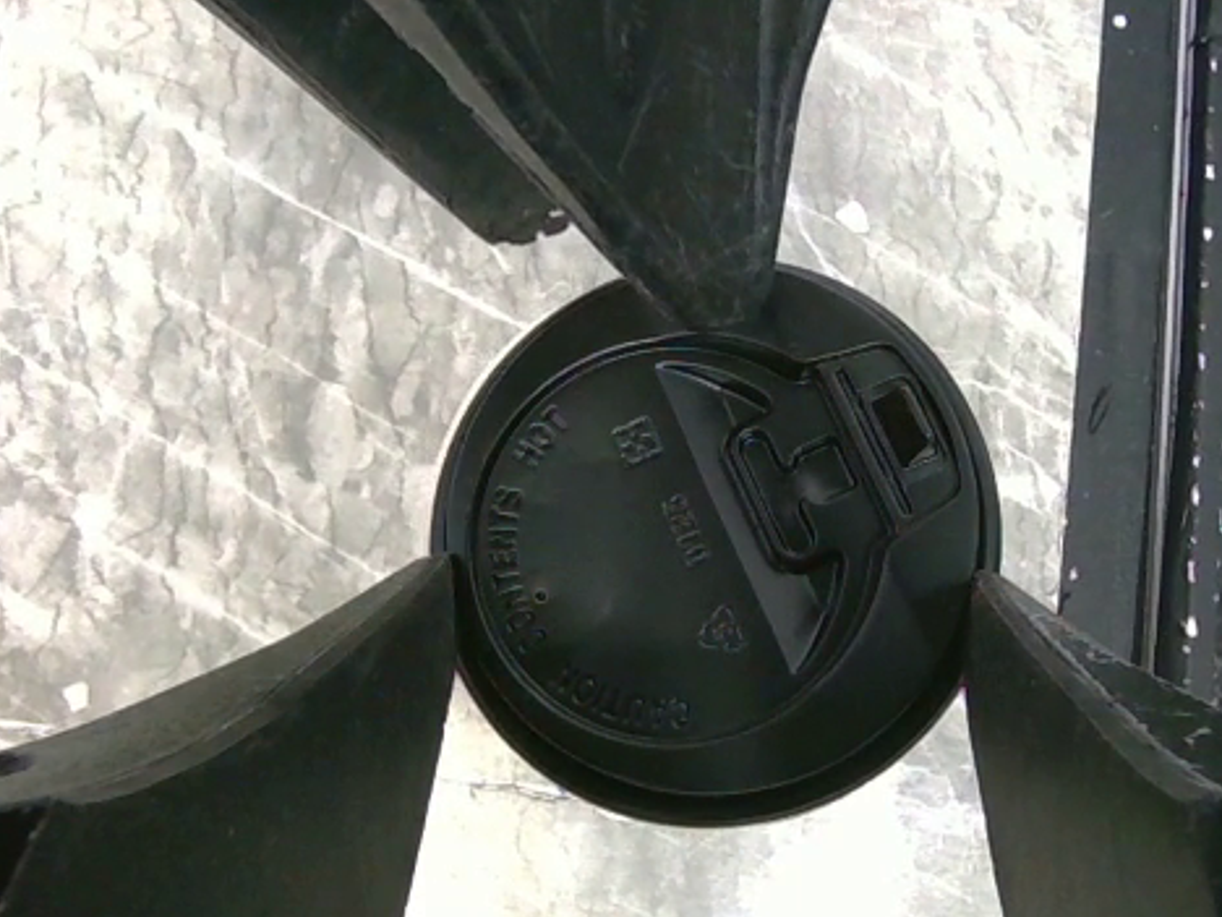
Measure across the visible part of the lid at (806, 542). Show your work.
Physical size ~ 7.6 cm
Edges: (465, 569), (996, 527)
Size in the image = sqrt((996 - 465)**2 + (569 - 527)**2) = 533 px
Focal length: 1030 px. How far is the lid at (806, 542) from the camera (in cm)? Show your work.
Distance = focal length * physical size / size in the image = 1030 * 7.6 / 533 = 14.7 cm
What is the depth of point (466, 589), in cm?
14.6
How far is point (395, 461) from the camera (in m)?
0.275
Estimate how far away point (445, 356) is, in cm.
28.2
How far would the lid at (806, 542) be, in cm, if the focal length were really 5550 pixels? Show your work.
Distance = focal length * physical size / size in the image = 5550 * 7.6 / 533 = 79.1 cm
